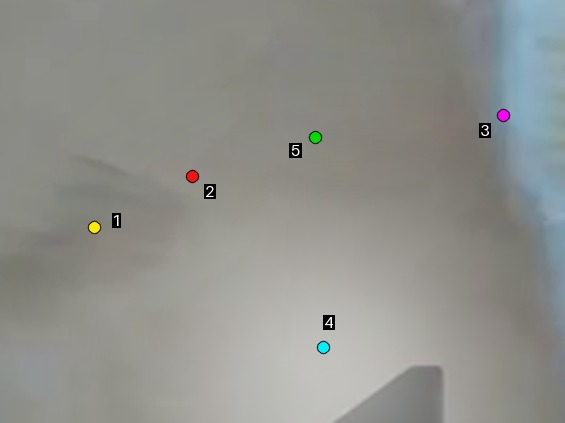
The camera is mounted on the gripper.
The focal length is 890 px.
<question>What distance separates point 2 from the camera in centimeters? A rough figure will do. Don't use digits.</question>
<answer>Twelve centimetres.</answer>
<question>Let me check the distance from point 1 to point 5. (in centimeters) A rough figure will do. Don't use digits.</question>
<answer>Three centimetres.</answer>
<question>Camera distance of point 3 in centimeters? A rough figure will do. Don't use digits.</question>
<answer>Eleven centimetres.</answer>
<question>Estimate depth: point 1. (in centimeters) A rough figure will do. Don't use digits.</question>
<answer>Thirteen centimetres.</answer>
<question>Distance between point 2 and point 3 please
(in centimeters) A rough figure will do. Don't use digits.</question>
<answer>Four centimetres.</answer>
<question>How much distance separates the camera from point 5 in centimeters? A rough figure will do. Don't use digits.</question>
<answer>Twelve centimetres.</answer>
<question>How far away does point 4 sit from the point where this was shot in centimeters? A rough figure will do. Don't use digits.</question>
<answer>Twelve centimetres.</answer>
